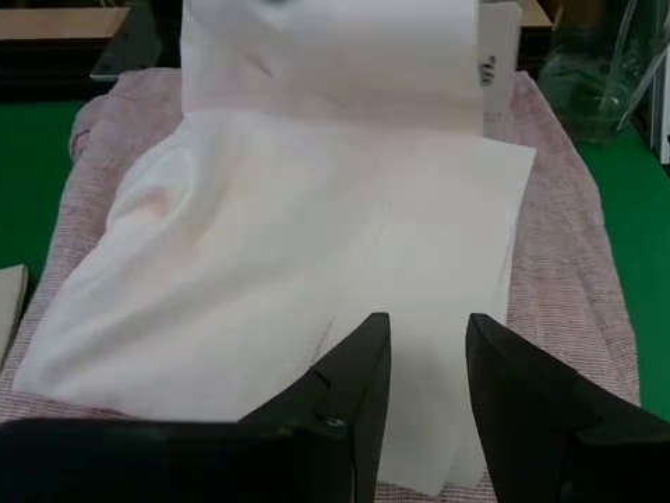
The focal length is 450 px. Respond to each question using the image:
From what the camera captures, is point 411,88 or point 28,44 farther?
point 28,44

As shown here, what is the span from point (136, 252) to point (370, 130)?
0.275ft

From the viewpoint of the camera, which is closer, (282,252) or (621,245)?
(282,252)

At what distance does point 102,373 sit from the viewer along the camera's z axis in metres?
0.118

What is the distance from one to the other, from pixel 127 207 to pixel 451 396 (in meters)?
0.104

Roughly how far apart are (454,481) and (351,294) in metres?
0.053

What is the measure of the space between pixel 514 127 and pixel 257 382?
0.160 m

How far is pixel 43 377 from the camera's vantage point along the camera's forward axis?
4.65 inches

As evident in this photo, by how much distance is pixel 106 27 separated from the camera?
469mm

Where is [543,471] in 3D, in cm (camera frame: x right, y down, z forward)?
(3.0, 3.2, 6.2)

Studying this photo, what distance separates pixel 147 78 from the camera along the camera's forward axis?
230 mm

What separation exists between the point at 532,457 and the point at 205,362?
80 mm

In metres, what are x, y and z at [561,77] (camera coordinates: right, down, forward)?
(0.175, -0.134, 0.333)

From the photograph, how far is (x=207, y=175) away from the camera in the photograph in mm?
139

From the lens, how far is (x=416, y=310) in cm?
11.8

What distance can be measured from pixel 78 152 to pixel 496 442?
0.248 meters

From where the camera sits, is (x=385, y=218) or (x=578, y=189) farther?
(x=578, y=189)

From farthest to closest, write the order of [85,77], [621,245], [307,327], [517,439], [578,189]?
[85,77]
[621,245]
[578,189]
[307,327]
[517,439]

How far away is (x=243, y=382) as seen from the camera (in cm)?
11.3

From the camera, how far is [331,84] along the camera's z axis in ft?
0.503

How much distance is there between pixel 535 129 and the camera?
206mm

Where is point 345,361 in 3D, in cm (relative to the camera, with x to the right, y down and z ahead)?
(0.2, 1.9, 7.8)

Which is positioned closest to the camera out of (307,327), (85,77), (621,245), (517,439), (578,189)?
(517,439)
